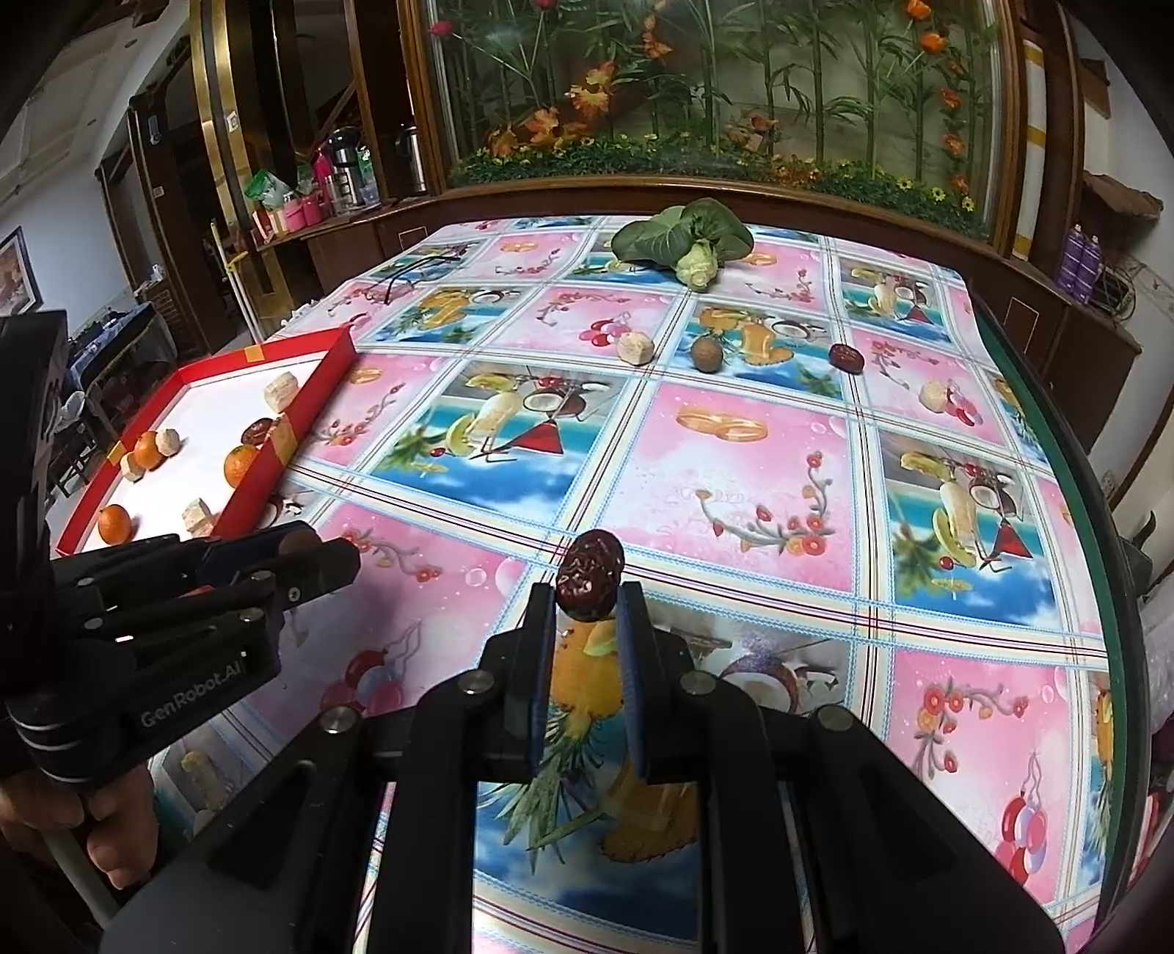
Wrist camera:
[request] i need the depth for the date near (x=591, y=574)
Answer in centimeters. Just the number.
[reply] 11.8
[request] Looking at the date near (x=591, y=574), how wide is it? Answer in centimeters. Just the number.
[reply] 1.7
